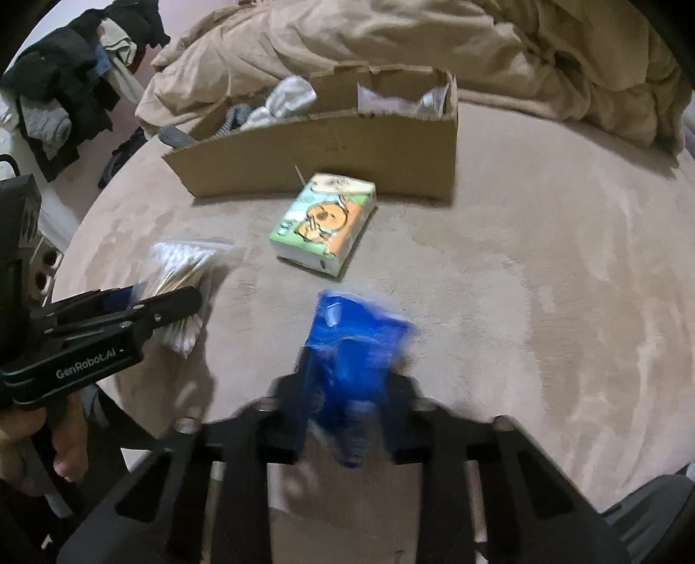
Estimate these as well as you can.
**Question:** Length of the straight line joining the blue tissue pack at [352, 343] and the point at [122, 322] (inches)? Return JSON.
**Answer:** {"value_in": 4.6}

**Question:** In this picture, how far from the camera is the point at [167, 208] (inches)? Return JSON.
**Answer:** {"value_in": 10.0}

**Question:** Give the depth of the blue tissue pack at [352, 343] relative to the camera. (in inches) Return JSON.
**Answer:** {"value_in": 4.5}

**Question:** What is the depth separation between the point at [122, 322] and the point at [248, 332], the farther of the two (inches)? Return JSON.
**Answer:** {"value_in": 2.4}

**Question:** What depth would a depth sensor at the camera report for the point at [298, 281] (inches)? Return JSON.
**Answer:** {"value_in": 6.6}

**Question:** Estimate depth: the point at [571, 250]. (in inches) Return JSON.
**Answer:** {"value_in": 5.5}

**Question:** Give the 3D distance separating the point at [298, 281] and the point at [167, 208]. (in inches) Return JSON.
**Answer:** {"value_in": 8.5}

